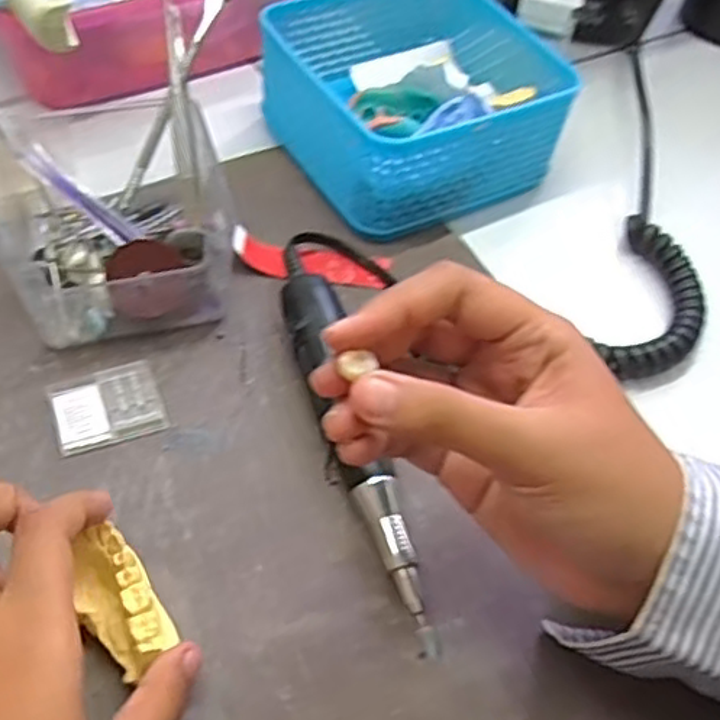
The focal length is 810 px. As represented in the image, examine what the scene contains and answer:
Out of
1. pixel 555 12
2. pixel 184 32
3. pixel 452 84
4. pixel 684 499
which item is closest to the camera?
pixel 684 499

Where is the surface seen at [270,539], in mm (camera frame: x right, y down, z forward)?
(-35, 71, 317)

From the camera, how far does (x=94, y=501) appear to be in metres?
0.279

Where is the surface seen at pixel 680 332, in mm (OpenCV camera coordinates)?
(150, -13, 385)

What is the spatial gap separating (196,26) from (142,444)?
0.195 meters

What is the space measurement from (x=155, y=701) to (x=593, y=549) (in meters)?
0.141

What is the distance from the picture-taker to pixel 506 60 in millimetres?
463

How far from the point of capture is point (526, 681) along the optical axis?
0.962 feet

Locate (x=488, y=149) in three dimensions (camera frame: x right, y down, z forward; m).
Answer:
(0.065, -0.106, 0.414)

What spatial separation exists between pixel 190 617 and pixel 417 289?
151mm

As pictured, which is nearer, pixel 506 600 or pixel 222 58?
pixel 506 600

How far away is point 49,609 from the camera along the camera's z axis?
0.754 ft

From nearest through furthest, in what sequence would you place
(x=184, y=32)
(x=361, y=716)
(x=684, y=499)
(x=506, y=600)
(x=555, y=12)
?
1. (x=684, y=499)
2. (x=361, y=716)
3. (x=506, y=600)
4. (x=184, y=32)
5. (x=555, y=12)

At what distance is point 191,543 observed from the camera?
12.33 inches

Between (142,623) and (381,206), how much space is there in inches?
9.04

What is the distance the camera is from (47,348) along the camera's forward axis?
14.21 inches

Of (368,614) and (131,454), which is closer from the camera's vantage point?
(368,614)

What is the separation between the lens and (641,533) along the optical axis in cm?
23.3

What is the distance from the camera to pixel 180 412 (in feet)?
1.140

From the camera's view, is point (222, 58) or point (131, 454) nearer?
point (131, 454)

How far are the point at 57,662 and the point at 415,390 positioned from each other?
126mm

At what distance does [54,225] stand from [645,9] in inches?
15.37

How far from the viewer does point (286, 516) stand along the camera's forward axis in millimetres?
322
